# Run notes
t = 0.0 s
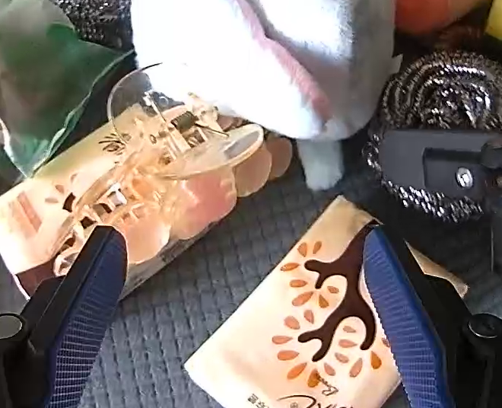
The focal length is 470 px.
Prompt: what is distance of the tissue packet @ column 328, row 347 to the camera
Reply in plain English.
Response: 5.2 in or so.

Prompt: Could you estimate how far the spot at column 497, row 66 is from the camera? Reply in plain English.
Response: Roughly 5.7 in from the viewpoint.

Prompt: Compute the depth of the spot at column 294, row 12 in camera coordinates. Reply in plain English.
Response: 4.6 in.

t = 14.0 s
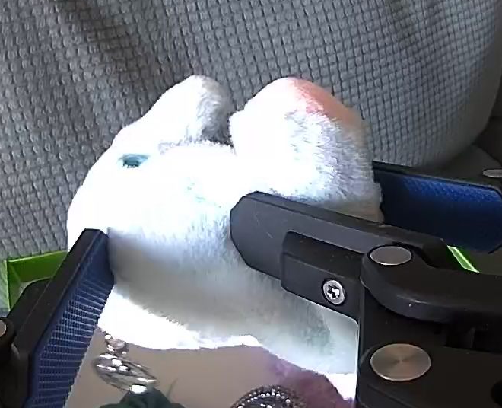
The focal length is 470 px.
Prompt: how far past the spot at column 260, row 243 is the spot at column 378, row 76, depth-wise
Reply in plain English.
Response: 7.5 in more distance.

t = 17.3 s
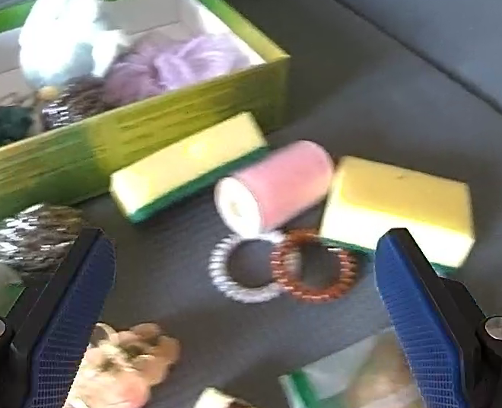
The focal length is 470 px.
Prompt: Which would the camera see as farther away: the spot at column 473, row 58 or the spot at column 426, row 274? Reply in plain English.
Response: The spot at column 473, row 58, I'd say.

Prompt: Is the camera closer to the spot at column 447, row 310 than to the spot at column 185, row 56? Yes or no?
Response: yes

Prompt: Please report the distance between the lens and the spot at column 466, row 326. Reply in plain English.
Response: Close to 3.1 in.

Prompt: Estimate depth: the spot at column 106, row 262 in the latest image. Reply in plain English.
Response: Maybe 4.3 in.

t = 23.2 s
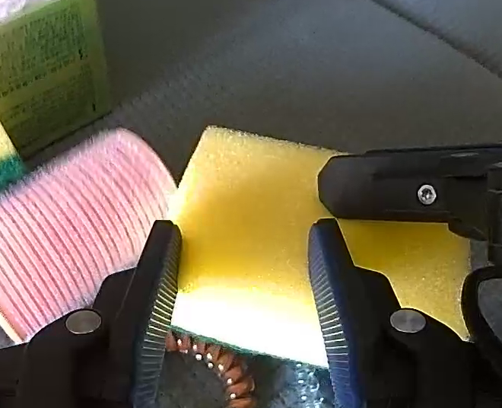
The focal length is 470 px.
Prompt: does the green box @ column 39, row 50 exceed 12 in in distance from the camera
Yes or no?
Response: no

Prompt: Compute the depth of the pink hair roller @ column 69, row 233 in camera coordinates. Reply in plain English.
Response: 4.7 in, roughly.

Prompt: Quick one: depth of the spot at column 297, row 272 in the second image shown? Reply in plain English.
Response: That's 3.9 in.

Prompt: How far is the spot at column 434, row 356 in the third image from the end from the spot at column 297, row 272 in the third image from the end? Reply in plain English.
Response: approx 1.6 in

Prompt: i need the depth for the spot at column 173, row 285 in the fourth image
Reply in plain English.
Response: About 4.3 in from the camera.

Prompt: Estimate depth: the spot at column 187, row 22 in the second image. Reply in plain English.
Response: 9.6 in or so.

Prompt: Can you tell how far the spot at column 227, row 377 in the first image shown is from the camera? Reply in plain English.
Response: The camera is 5.1 in from the spot at column 227, row 377 in the first image shown.

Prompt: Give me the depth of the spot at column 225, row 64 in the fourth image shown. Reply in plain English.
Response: It's about 9.2 in away.

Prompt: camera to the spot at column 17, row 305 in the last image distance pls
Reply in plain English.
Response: 4.3 in or so.

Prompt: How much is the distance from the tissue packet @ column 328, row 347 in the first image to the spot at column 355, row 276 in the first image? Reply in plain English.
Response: It's about 0.9 in.

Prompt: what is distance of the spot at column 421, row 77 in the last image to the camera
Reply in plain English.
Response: Around 9.6 in.

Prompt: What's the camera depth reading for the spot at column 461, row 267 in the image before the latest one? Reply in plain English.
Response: I'd say 11.6 in.

